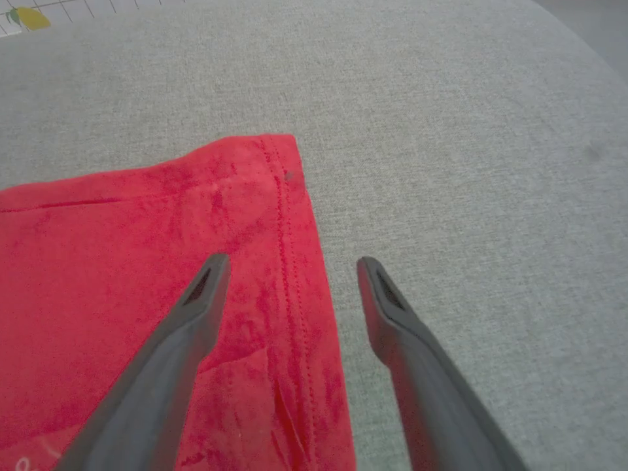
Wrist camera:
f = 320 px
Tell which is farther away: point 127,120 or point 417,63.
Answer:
Point 417,63.
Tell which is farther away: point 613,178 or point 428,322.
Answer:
Point 613,178.
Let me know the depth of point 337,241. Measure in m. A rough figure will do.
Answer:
0.15 metres.
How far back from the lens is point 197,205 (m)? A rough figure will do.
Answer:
0.14 metres.
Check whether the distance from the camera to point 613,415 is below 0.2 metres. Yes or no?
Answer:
Yes.
